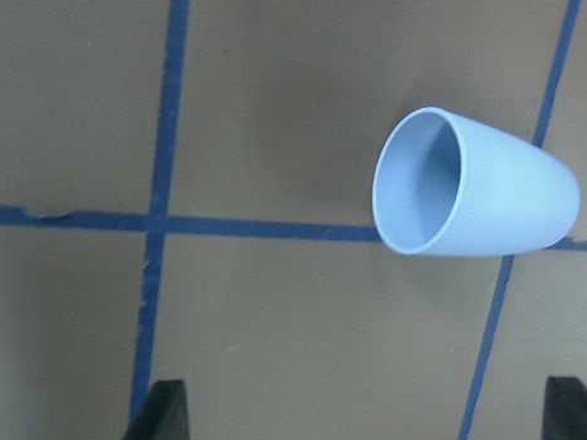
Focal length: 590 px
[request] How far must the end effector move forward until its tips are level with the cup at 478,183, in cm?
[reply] 14.4 cm
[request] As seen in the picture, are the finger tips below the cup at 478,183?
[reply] Yes
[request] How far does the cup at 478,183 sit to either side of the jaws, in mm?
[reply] Right by 62 mm
